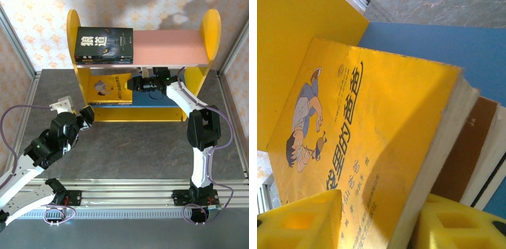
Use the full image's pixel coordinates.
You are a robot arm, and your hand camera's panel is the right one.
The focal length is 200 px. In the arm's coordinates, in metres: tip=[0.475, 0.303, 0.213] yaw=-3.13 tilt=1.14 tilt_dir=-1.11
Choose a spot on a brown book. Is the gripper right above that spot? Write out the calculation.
Brown book: at (469, 150)
Going straight down, the gripper lands at: (376, 199)
Offset right in the image ~ 0.043 m
Offset up in the image ~ 0.015 m
Image right, in the arm's axes = (cos(yaw), sin(yaw)) = (cos(-3.13), sin(-3.13)) = (-1.000, -0.012)
Image up, in the arm's axes = (-sin(yaw), cos(yaw)) = (0.012, -1.000)
Move = offset right * image right + offset up * image up = 0.043 * (-1.000, -0.012) + 0.015 * (0.012, -1.000) = (-0.043, -0.016) m
Goal = tip + move = (0.475, 0.303) + (-0.043, -0.016) = (0.432, 0.287) m
Length of the move = sqrt((-0.043)**2 + (-0.016)**2) = 0.046 m
Lined up (within 0.02 m)? 0.046 >= 0.02, so no
